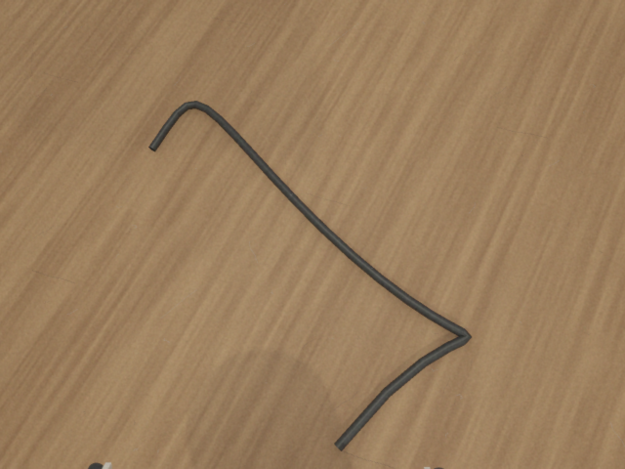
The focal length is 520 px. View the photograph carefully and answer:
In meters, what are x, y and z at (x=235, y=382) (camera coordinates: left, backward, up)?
(0.047, -0.319, -0.091)

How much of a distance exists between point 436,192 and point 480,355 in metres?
0.109

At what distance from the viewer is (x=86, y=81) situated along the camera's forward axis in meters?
0.406

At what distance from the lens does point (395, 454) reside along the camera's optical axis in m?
0.301

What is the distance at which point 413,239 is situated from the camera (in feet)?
1.131

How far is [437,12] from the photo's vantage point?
40.7cm

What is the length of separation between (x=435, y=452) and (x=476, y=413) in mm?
33

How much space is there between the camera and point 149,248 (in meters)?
0.353

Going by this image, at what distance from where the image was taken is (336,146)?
0.372 metres

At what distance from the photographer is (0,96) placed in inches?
15.98

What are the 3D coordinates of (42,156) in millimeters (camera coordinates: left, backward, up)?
(203, -384, 58)

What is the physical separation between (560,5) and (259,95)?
238 millimetres

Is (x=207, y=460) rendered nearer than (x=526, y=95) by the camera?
Yes

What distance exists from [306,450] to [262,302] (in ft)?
0.304

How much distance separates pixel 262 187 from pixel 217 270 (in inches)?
2.61

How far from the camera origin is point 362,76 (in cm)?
39.1

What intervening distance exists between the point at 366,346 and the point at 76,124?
271 mm

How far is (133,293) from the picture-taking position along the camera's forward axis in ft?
1.125

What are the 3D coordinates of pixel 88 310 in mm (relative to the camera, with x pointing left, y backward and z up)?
(149, -341, -50)
